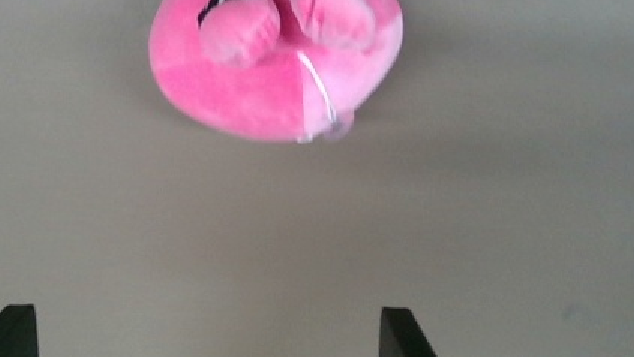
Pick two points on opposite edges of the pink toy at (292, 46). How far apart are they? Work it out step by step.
Physical span ~ 17.2 cm
Edges: (157, 12), (387, 70)
Apparent span = sqrt((387 - 157)**2 + (70 - 12)**2) = 237 px
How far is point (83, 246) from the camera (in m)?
0.576
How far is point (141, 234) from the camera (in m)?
0.571
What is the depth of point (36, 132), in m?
0.547
